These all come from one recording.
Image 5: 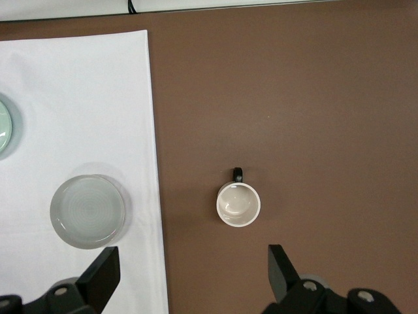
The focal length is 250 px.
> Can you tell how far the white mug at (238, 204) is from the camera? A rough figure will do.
Somewhere near 619 millimeters.
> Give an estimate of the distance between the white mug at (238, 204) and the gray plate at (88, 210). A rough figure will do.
I'd say 372 millimeters.
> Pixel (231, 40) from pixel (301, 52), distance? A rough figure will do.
That's roughly 175 millimeters.
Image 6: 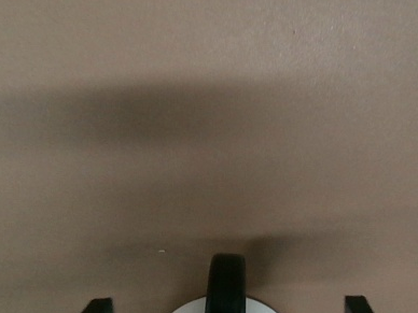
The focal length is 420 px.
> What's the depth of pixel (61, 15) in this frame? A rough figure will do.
Close to 208 millimeters.
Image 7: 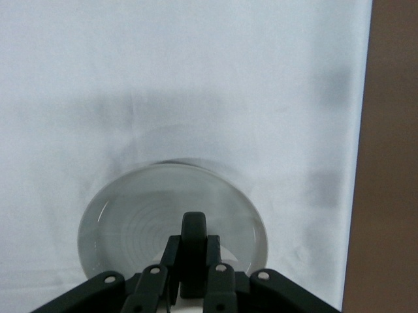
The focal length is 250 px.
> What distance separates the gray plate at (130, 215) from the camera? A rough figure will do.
Maybe 241 millimeters.
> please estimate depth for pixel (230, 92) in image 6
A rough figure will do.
Estimated at 208 millimeters.
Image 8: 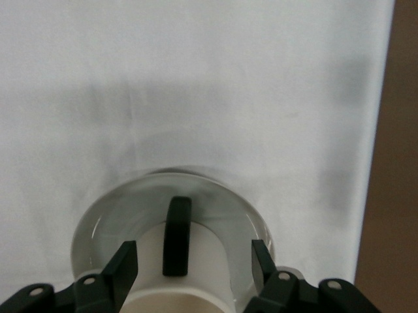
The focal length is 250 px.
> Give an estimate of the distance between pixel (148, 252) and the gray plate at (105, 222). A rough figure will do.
Roughly 59 millimeters.
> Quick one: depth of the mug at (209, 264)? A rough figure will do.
That's 184 millimeters.
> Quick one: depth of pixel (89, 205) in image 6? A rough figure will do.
About 226 millimeters from the camera.
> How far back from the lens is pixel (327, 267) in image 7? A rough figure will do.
About 261 millimeters.
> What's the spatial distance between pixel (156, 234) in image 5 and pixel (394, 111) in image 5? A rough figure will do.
About 659 millimeters.
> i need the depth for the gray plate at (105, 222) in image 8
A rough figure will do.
Somewhere near 220 millimeters.
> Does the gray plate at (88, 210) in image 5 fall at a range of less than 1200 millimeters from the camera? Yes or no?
yes
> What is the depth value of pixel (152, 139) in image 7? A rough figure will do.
It's 227 millimeters away.
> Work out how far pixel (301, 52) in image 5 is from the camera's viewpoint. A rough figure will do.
It's roughly 614 millimeters from the lens.
